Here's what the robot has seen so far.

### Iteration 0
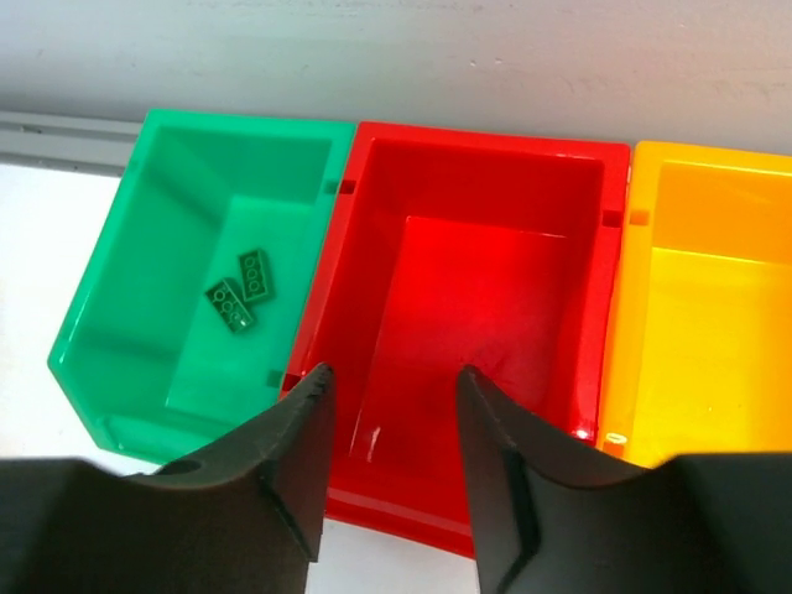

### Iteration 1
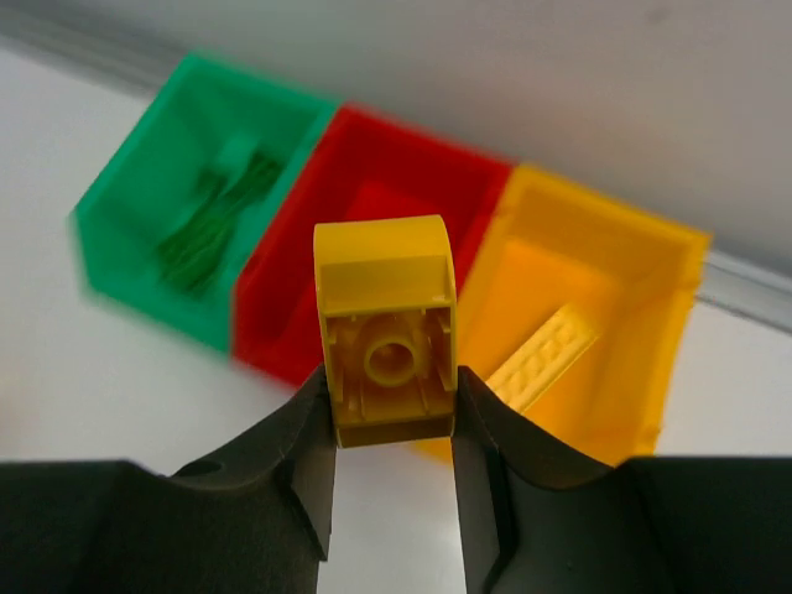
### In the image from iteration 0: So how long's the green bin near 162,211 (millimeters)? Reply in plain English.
I'd put the green bin near 162,211 at 182 mm.

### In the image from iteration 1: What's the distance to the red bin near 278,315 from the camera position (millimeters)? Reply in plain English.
Approximately 333 mm.

